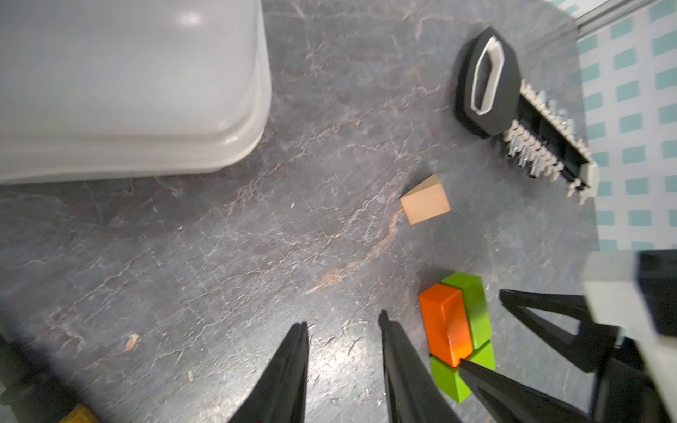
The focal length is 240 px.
What advance is still needed to bring the fingertips level with the orange wooden cuboid? Reply in plain English. Answer: The orange wooden cuboid lies ahead of the gripper tips, along the gripper axis, by 4 inches.
Are you pointing at the orange wooden cuboid closely enough that the miss is under 2 inches? Return a boolean. Answer: false
